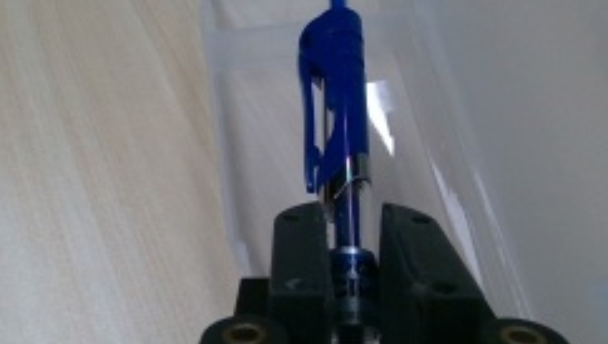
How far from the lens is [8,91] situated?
0.625 ft

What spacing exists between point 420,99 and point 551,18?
0.063 metres

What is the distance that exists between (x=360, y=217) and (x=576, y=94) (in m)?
0.067

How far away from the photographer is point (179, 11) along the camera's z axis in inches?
8.29

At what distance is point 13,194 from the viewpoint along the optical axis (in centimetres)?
17.3

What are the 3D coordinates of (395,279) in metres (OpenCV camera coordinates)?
(0.014, 0.016, 0.082)

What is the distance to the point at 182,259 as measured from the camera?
165 mm

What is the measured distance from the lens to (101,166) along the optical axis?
17.9 cm

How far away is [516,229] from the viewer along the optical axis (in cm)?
16.3

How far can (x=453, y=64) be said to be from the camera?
0.177 metres

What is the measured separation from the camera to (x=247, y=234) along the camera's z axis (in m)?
0.170

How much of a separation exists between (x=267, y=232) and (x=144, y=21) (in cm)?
9.7

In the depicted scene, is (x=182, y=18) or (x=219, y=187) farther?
(x=182, y=18)

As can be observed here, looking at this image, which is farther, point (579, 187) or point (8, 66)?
point (8, 66)

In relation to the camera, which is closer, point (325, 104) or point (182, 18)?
point (325, 104)

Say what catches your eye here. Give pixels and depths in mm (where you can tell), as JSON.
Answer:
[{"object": "blue pen", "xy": [335, 96], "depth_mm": 114}, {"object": "clear case", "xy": [566, 159]}]

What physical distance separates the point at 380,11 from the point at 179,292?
0.130 meters

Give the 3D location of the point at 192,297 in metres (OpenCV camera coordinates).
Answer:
(-0.033, 0.037, 0.160)
